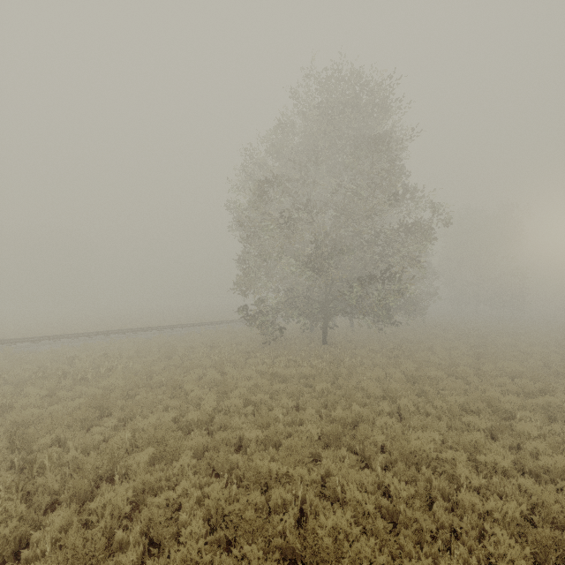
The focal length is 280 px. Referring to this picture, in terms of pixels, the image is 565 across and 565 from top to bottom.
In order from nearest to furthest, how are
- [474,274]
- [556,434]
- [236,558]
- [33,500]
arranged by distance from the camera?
[236,558] < [33,500] < [556,434] < [474,274]

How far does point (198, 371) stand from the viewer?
13.3m

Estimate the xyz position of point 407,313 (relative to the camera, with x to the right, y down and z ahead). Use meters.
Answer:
(10.99, 2.76, 24.84)

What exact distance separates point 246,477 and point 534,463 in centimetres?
647

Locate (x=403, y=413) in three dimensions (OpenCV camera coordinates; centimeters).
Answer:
(402, 438, 943)

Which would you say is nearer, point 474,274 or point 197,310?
point 474,274

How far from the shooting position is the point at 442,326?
97.5ft

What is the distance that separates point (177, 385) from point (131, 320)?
28.5 m

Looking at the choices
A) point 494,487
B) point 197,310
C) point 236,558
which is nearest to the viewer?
point 236,558

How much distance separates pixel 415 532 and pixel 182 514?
394cm

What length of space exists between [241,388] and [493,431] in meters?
7.88

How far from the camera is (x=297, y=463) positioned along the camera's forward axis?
6.39 meters

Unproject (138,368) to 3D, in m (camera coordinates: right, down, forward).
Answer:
(-7.30, 4.35, 14.28)

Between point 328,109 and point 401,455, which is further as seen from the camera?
point 328,109

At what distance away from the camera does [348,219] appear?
16547 millimetres

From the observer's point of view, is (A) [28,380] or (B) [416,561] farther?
(A) [28,380]

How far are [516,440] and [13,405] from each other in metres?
15.1

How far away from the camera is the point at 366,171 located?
15492mm

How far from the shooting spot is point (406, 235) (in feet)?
57.7

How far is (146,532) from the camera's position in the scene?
480cm

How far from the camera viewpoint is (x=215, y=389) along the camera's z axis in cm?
1153

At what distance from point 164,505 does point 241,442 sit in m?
2.90

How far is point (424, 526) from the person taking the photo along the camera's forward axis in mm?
4520
